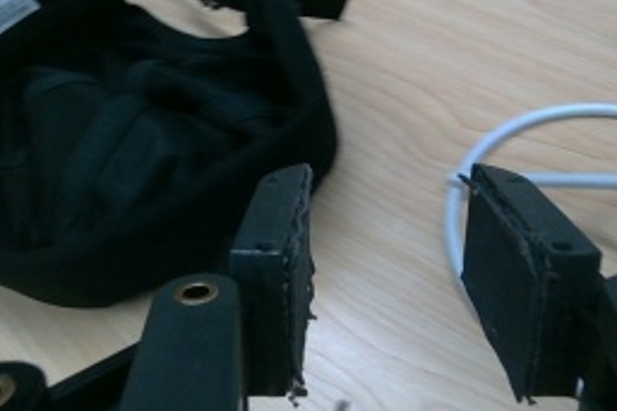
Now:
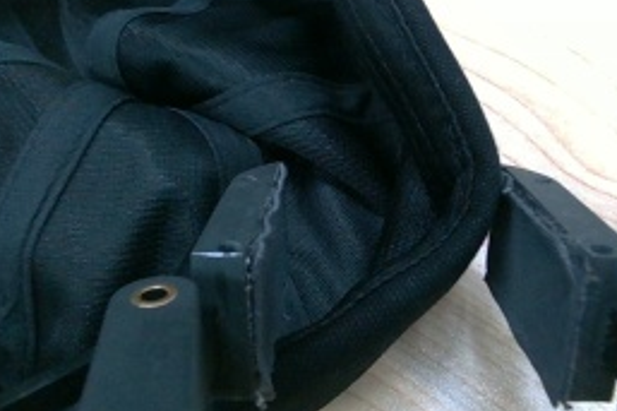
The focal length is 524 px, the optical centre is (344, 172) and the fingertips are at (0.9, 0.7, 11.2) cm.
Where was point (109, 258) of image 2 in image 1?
[137, 190]
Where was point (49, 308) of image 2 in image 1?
[96, 216]
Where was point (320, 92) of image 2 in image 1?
[266, 105]
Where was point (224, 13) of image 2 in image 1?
[213, 64]
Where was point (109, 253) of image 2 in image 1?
[137, 187]
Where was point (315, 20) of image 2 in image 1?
[266, 71]
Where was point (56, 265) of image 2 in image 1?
[106, 193]
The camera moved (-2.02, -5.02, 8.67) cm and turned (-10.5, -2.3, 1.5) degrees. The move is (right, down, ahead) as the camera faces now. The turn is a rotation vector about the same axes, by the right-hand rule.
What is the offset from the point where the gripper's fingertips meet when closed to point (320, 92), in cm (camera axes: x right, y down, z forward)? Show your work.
Same point in image 1: (266, 105)
Lens distortion: small
Corrected for the turn = (266, 105) rotated by (10.5, 2.3, -1.5) degrees = (282, 6)
Shift in y = 6 - 92 = -86 px
Pixels from centre = 6 - 172 = -166 px
Depth = (focal length × move down - pixels from centre × move ahead) / shift = (524 × (-5.02) - (-166) × 8.67) / (-86) = (-2630.48 - (-1439.22)) / (-86) = -1191.26 / (-86) = 13.9 cm
Right of the camera = (x - centre x) × depth / focal length = (320 - 344) × 13.9 / 524 = -0.6 cm
Down from the camera = (y - centre y) × depth / focal length = (92 - 172) × 13.9 / 524 = -2.1 cm
From the fingertips = (right, down, depth) - fingertips = (-0.6, -2.1, 13.9) - (0.9, 0.7, 11.2) = (-1.5, -2.8, 2.7) cm
Would the fingertips close on that exact spot? no
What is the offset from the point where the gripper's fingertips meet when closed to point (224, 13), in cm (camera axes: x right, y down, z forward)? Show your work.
Same point in image 1: (213, 64)
Lens distortion: small
Corrected for the turn = (213, 64) rotated by (10.5, 2.3, -1.5) degrees = (224, -36)
Shift in y = -36 - 13 = -49 px
Pixels from centre = -36 - 172 = -208 px
Depth = (focal length × move down - pixels from centre × move ahead) / shift = (524 × (-5.02) - (-208) × 8.67) / (-49) = (-2630.48 - (-1803.36)) / (-49) = -827.12 / (-49) = 16.9 cm
Right of the camera = (x - centre x) × depth / focal length = (224 - 344) × 16.9 / 524 = -3.9 cm
Down from the camera = (y - centre y) × depth / focal length = (13 - 172) × 16.9 / 524 = -5.1 cm
From the fingertips = (right, down, depth) - fingertips = (-3.9, -5.1, 16.9) - (0.9, 0.7, 11.2) = (-4.8, -5.8, 5.7) cm
Would the fingertips close on that exact spot? no
